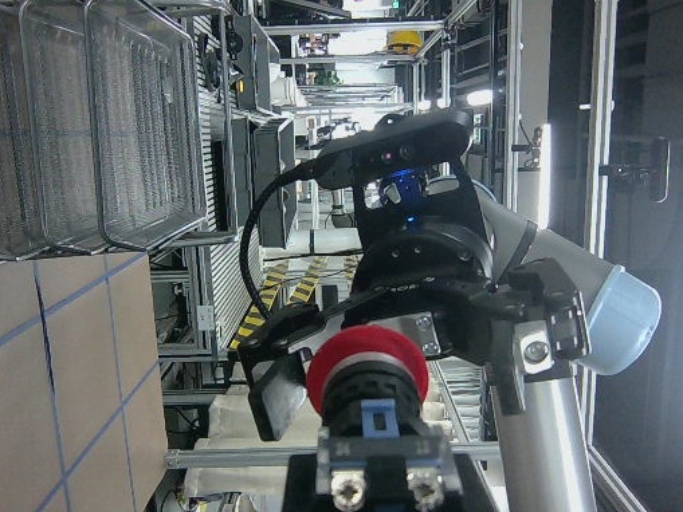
distance camera to the surface at <444, 303>: 27.1 cm
more remote of the surface at <3, 355> and the surface at <71, 438>: the surface at <71, 438>
the surface at <389, 121> depth (from camera): 32.7 cm
